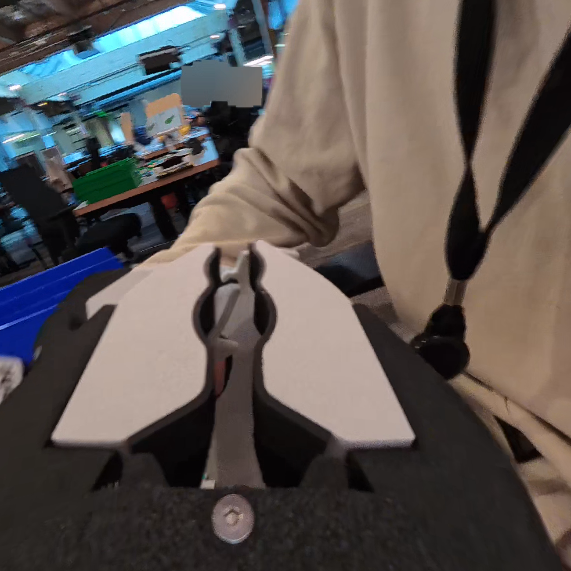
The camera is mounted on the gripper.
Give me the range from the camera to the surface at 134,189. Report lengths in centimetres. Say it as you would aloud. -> one hundred fifty-eight centimetres
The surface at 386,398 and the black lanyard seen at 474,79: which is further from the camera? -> the black lanyard seen at 474,79
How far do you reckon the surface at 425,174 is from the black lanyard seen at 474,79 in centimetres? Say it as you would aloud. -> eight centimetres
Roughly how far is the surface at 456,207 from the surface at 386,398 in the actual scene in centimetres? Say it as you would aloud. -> sixteen centimetres
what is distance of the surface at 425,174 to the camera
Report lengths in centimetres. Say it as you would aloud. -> twenty-six centimetres
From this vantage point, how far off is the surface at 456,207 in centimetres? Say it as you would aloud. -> twenty centimetres
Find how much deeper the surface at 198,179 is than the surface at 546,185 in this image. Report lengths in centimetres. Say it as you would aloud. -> one hundred sixty-two centimetres
